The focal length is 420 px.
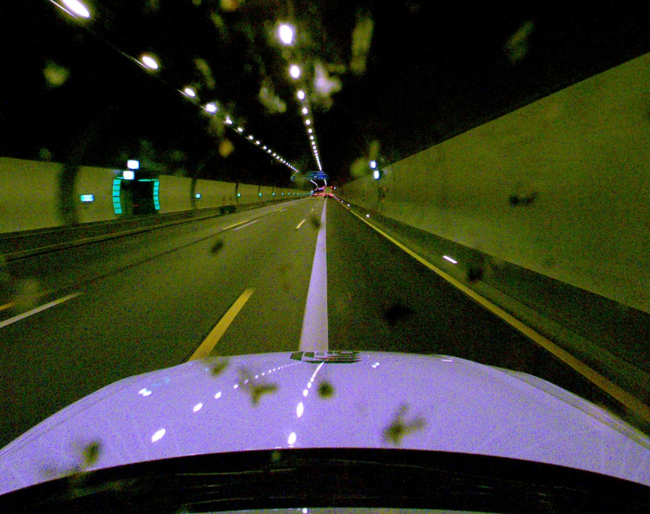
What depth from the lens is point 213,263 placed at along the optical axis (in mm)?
9372

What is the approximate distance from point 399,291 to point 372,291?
1.35 feet

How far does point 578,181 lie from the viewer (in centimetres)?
649

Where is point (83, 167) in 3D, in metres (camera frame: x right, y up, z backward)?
(-12.67, 4.64, -21.57)

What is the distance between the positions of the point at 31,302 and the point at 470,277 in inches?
264

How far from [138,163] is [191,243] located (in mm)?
17280

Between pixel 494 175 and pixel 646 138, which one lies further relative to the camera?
pixel 494 175

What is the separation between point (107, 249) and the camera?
11.9 metres

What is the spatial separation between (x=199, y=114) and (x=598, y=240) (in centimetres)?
2737

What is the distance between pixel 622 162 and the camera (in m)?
5.52

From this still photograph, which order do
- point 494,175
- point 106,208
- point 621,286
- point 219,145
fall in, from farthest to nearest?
1. point 219,145
2. point 106,208
3. point 494,175
4. point 621,286

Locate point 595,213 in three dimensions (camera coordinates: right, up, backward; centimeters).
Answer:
(388, 64, -613)

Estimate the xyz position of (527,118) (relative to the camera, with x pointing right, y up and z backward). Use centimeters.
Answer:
(378, 255, -767)

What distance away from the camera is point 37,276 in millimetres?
8105

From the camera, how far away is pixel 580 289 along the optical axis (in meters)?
6.13

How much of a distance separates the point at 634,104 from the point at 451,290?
345 centimetres

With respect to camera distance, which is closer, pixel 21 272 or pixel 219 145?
pixel 21 272

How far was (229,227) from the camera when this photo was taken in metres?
19.4

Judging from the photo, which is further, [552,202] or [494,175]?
[494,175]

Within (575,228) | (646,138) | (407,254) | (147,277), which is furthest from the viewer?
(407,254)

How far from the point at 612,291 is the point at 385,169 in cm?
2144

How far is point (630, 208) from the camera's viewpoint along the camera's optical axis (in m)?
5.43

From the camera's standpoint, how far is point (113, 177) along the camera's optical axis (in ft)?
82.0
